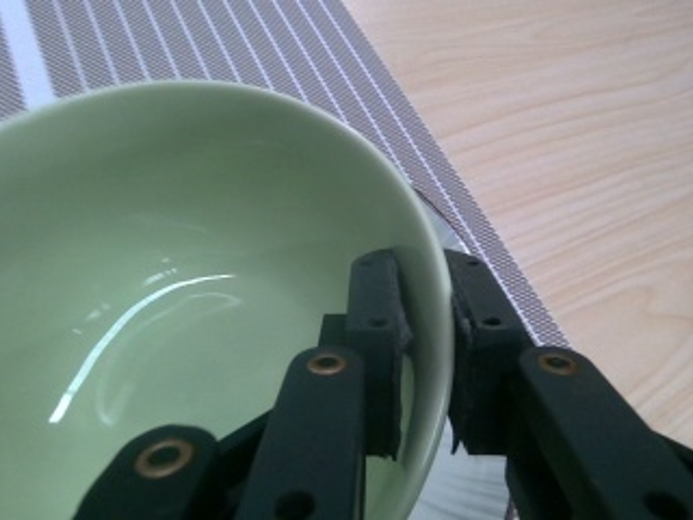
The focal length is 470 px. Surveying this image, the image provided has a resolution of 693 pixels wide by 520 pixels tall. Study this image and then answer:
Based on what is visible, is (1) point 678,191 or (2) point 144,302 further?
(1) point 678,191

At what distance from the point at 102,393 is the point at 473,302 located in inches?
4.70

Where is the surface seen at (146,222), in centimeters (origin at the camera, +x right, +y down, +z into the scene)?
(-6.2, -1.2, 14.9)

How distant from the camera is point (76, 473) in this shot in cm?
12.9

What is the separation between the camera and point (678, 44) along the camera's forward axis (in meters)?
0.312

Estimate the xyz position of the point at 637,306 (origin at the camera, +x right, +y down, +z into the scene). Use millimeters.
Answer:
(132, 21, 204)

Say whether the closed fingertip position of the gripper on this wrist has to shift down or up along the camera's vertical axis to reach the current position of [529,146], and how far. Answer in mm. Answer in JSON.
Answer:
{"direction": "up", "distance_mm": 67}

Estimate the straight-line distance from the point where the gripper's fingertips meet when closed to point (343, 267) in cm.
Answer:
3.2

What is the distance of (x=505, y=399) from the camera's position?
0.243ft

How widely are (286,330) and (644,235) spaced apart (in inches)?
7.20

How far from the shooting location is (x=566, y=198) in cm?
22.7

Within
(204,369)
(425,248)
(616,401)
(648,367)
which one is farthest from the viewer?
(648,367)

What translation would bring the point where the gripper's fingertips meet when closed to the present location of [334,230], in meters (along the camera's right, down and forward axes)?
(-0.019, -0.016, 0.022)

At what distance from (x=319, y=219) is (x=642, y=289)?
16.4cm

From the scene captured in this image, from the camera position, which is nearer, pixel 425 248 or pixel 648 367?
pixel 425 248

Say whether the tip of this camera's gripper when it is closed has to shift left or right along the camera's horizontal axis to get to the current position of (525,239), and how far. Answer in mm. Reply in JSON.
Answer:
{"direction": "right", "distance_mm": 66}

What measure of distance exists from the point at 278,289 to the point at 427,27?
0.193 metres

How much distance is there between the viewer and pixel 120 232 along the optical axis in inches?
5.73

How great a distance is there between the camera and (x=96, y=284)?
148 millimetres

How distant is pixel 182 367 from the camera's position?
15.7 cm

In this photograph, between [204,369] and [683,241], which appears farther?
[683,241]

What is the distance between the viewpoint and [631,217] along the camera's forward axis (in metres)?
0.228

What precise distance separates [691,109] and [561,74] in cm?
8.9

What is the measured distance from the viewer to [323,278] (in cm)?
15.2

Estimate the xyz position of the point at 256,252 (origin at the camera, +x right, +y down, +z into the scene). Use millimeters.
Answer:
(-30, -3, 162)

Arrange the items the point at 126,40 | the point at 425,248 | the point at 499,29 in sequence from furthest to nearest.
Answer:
the point at 499,29 > the point at 126,40 > the point at 425,248

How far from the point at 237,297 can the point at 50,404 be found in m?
0.061
